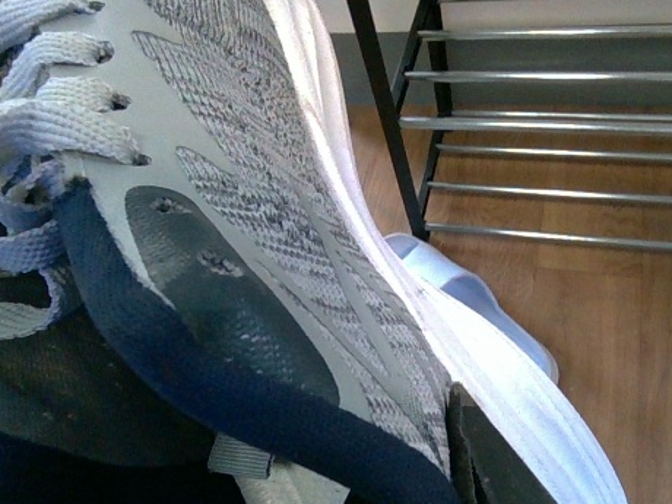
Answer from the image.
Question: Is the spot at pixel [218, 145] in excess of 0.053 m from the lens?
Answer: yes

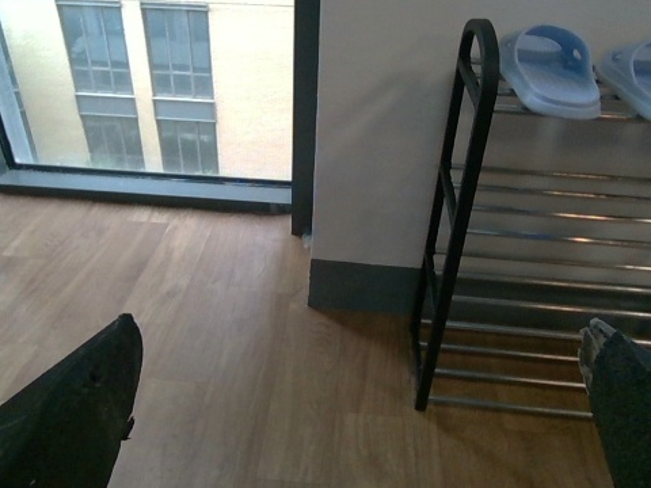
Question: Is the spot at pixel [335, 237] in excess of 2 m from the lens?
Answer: no

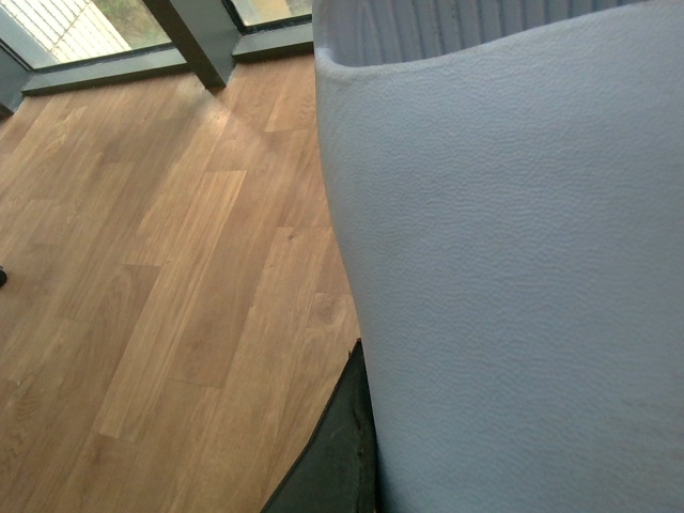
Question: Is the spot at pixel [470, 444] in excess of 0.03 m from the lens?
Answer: yes

